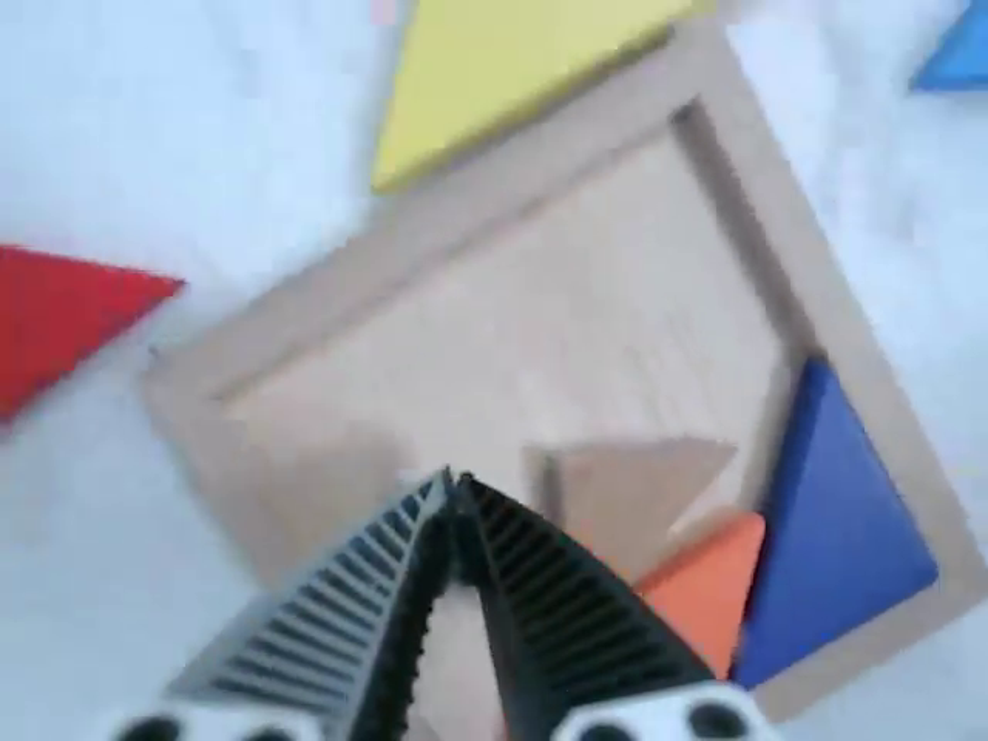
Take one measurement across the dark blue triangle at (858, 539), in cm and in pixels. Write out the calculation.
Actual size ~ 3.1 cm
Edge pixels: (765, 520), (932, 554)
Size in the image = sqrt((932 - 765)**2 + (554 - 520)**2) = 170 px
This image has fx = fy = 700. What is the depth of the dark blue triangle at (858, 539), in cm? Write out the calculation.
Distance = focal length * actual size / size in the image = 700 * 3.1 / 170 = 12.8 cm
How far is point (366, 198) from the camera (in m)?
0.132
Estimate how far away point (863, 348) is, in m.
0.132
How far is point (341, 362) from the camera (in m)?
0.132
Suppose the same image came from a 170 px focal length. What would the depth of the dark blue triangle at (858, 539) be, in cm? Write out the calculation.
Distance = focal length * actual size / size in the image = 170 * 3.1 / 170 = 3.1 cm
